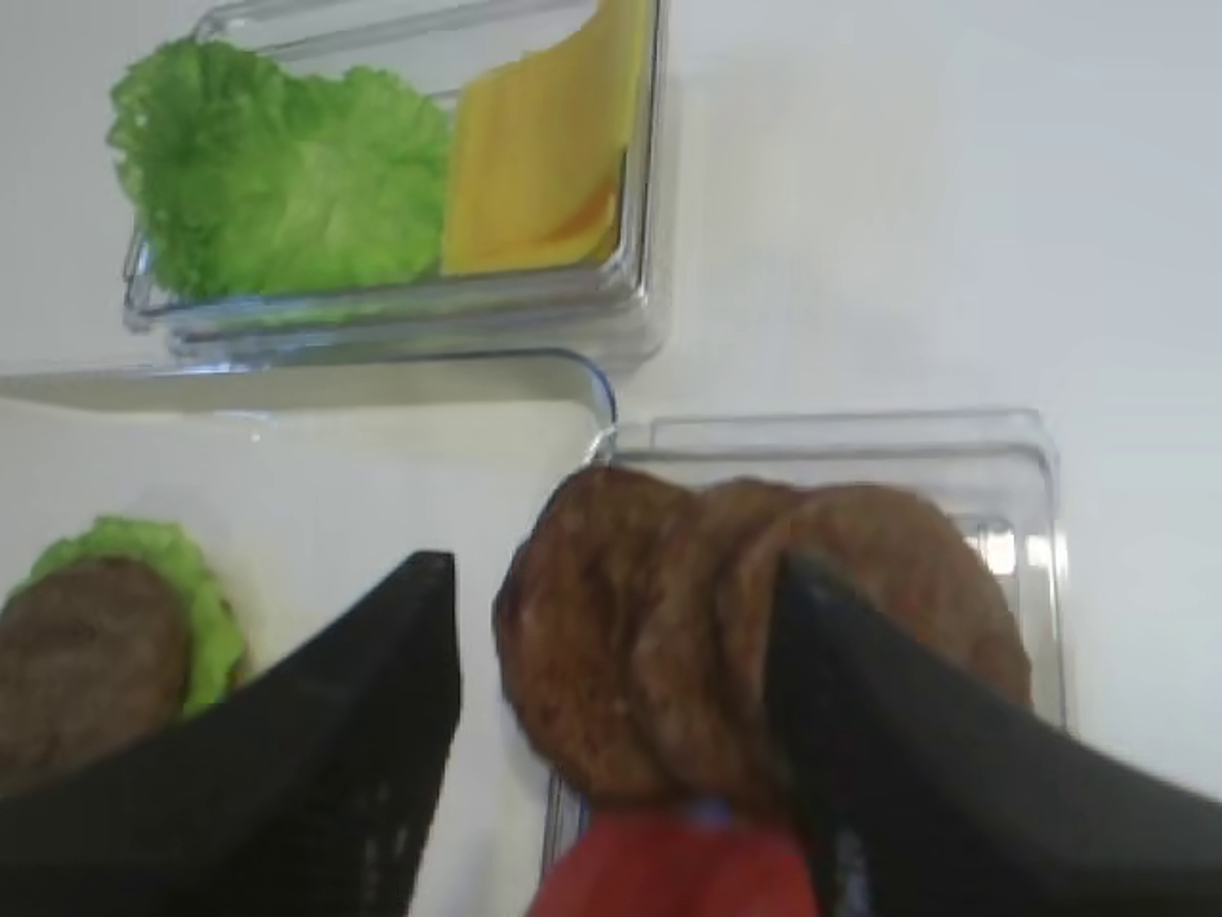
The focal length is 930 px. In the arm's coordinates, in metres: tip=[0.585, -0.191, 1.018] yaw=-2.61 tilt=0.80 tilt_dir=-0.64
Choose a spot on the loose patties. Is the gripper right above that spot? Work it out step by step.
Loose patties: pixel (747, 631)
Going straight down, the gripper lands at: (835, 704)
Gap right in the picture ≈ -0.013 m
Gap up in the picture ≈ 0.016 m
Picture right, in the arm's axes = (cos(yaw), sin(yaw)) = (cos(-2.61), sin(-2.61)) = (-0.862, -0.507)
Picture up, in the arm's axes = (-sin(yaw), cos(yaw)) = (0.507, -0.862)
Move = gap right × picture right + gap up × picture up = -0.013 × (-0.862, -0.507) + 0.016 × (0.507, -0.862) = (0.019, -0.007) m
New position = tip + move = (0.585, -0.191) + (0.019, -0.007) = (0.604, -0.198) m
Distance to move = √(0.019² + (-0.007)²) = 0.02025 m
Lined up (within 0.02 m)? 0.02025 ≥ 0.02, so no
